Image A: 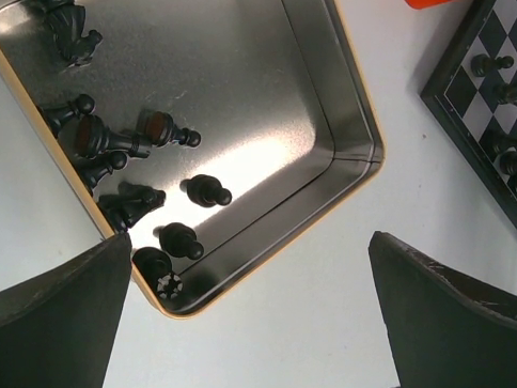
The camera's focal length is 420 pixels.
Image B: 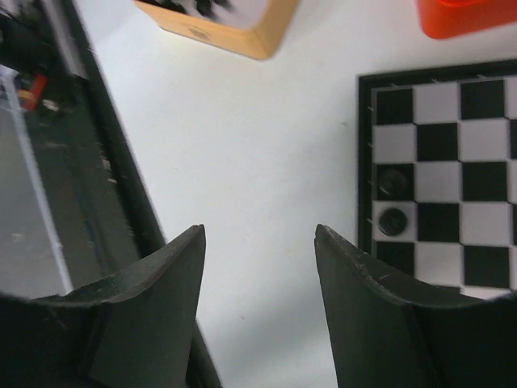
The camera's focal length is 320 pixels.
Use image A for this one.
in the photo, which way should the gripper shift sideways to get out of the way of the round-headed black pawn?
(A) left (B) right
B
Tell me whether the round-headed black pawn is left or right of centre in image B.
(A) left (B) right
B
